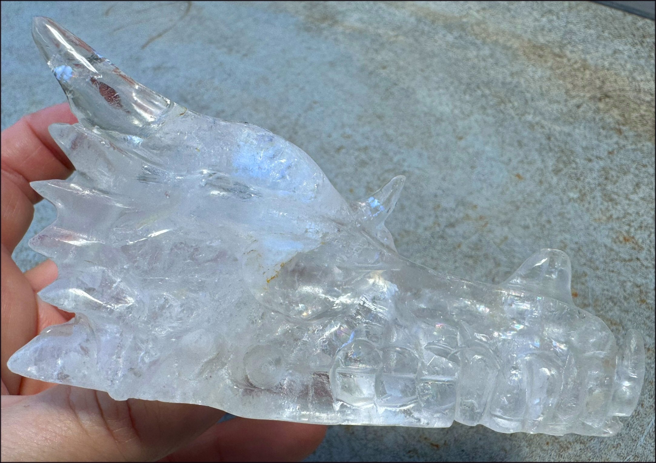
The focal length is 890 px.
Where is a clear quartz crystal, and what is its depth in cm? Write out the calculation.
Location: (288, 283)
Edge pixels: (35, 187), (627, 412)
Span in the image = √((627 - 35)² + (412 - 187)²) = 633 px
Real span ≈ 13.7 cm
Distance = focal length · real span / span in the image = 890 · 13.7 / 633 = 19.3 cm
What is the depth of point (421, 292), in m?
0.200
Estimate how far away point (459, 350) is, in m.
0.194
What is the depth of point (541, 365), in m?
0.191
